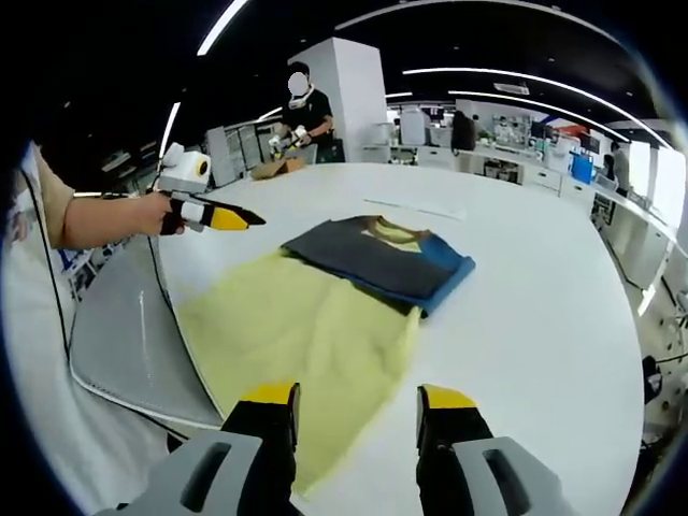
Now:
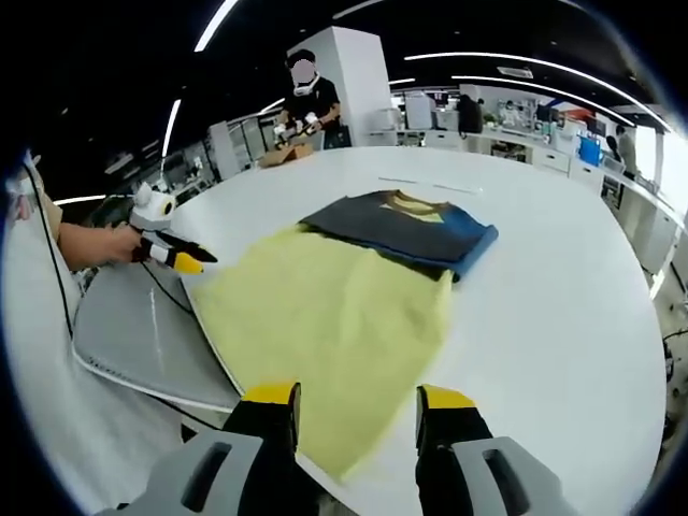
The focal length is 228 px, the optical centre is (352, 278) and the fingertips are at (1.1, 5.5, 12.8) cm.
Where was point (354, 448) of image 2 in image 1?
[316, 469]
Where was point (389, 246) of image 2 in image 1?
[363, 278]
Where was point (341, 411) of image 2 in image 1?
[306, 435]
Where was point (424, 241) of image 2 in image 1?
[398, 273]
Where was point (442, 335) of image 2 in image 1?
[404, 372]
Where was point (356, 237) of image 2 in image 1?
[333, 266]
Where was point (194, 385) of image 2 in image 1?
[178, 401]
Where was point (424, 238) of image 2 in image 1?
[398, 269]
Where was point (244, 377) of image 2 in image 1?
[223, 398]
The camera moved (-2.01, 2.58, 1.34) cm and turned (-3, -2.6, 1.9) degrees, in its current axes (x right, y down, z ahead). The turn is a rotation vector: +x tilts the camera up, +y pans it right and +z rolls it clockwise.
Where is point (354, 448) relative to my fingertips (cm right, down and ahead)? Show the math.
Match in image 1: (316, 469)
Lens distortion: too large to triangulate
Depth ≈ 13.1 cm
Right of the camera ≈ 0.2 cm
Down from the camera ≈ 12.2 cm
Offset = (right, down, depth) - fingertips = (0.2, 12.2, 13.1) - (1.1, 5.5, 12.8) = (-0.9, 6.7, 0.3) cm
Would closing now pinch that exact spot? no
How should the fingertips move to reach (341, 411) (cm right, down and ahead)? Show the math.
Match in image 1: (306, 435)
Lens distortion: too large to triangulate
Depth ≈ 15.7 cm
Right of the camera ≈ -0.9 cm
Down from the camera ≈ 10.4 cm
Offset = (right, down, depth) - fingertips = (-0.9, 10.4, 15.7) - (1.1, 5.5, 12.8) = (-2.0, 4.9, 2.9) cm
Would closing now pinch that exact spot? no
